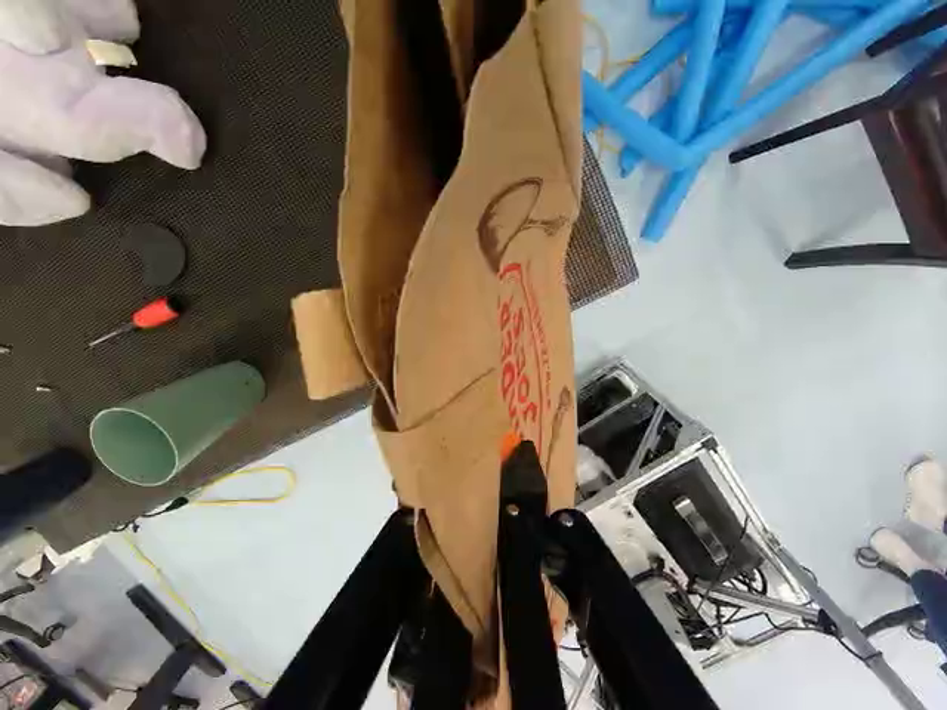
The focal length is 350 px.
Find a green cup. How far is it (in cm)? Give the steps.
Location: (145, 447)
Edges: (167, 386), (195, 456)
Apparent span = √((195 − 167)² + (456 − 386)²) = 75 px
Physical span ≈ 8.2 cm
Depth = focal length × physical span / apparent span = 350 × 8.2 / 75 = 38.3 cm
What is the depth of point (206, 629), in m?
1.568
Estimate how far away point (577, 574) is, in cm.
11.1
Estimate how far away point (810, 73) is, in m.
0.732
